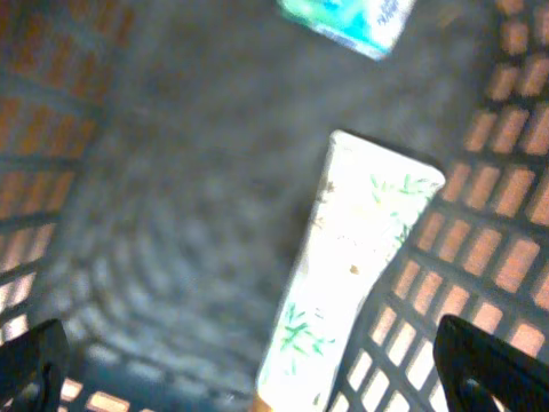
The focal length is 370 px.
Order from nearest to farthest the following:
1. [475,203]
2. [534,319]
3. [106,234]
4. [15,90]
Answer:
[15,90]
[534,319]
[475,203]
[106,234]

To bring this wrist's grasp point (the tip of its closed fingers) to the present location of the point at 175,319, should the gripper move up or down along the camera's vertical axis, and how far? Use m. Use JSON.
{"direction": "down", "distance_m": 0.050}

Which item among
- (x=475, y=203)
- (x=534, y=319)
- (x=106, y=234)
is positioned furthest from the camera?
(x=106, y=234)

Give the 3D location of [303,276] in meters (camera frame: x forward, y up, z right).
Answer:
(0.250, -0.047, 0.019)

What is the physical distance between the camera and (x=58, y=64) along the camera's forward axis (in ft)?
0.57

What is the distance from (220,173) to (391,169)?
11.8cm

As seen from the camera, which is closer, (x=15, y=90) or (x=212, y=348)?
(x=15, y=90)

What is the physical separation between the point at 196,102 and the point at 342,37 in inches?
4.24

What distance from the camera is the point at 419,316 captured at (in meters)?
0.24

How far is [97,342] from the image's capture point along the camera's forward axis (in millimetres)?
265

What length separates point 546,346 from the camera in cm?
16.9

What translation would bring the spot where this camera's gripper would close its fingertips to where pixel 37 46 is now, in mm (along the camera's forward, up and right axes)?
(61, 104, -98)

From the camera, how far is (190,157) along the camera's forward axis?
0.26m

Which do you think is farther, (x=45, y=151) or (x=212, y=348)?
(x=212, y=348)

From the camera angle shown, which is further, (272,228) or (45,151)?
(272,228)

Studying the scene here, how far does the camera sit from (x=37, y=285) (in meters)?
0.24

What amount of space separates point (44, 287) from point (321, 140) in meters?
0.22

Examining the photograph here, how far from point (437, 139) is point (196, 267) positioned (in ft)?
0.64

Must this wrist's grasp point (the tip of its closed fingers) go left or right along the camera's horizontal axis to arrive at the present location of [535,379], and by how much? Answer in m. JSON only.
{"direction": "right", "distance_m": 0.053}

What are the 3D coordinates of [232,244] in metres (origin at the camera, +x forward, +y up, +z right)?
(0.267, -0.028, -0.030)

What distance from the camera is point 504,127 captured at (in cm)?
23.3

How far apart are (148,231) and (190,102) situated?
0.312ft

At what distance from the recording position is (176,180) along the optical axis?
0.26 meters

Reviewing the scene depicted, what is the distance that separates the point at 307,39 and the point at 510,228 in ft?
0.56

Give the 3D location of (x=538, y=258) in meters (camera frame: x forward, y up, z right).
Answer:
(0.186, -0.025, 0.128)

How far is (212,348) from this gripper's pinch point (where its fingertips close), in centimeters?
19.9

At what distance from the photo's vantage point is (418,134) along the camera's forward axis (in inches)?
10.63
